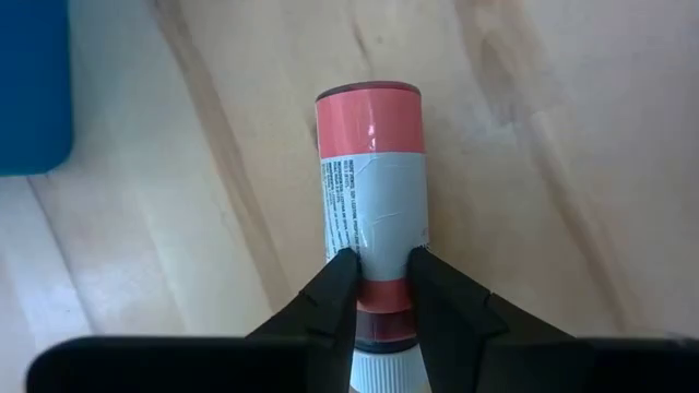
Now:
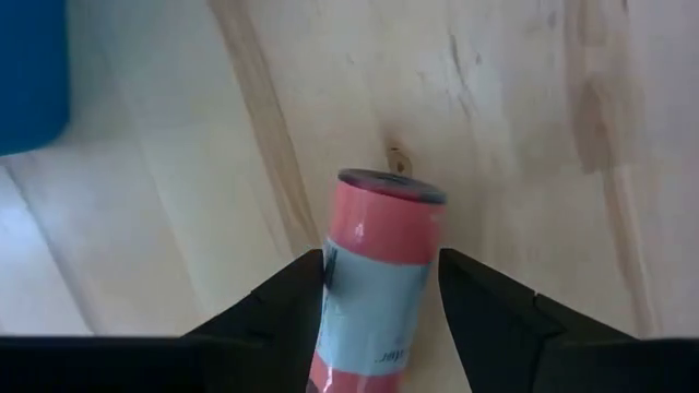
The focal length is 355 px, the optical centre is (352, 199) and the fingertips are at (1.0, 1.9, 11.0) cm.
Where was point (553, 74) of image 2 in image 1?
[449, 36]
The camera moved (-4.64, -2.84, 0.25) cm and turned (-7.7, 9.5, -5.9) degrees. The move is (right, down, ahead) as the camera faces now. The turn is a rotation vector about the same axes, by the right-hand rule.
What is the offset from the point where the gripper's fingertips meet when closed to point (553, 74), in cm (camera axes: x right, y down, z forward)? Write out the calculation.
Same point in image 1: (449, 36)
Lens distortion: small
Without the rotation = (449, 36) rotated by (7.7, -9.5, 5.9) degrees = (412, -10)
Parallax in x = 412 - 553 = -141 px
Pixels from centre = 412 - 352 = 60 px
Depth = (focal length × move right - pixels from centre × move ahead) / parallax = (355 × (-4.64) - 60 × 0.25) / (-141) = (-1647.2 - 15) / (-141) = -1662.2 / (-141) = 11.8 cm
Right of the camera = (x - centre x) × depth / focal length = (553 - 352) × 11.8 / 355 = 6.7 cm
Down from the camera = (y - centre y) × depth / focal length = (74 - 199) × 11.8 / 355 = -4.2 cm
From the fingertips = (right, down, depth) - fingertips = (6.7, -4.2, 11.8) - (1.0, 1.9, 11.0) = (5.7, -6.1, 0.8) cm
Would closing now pinch that exact spot? no
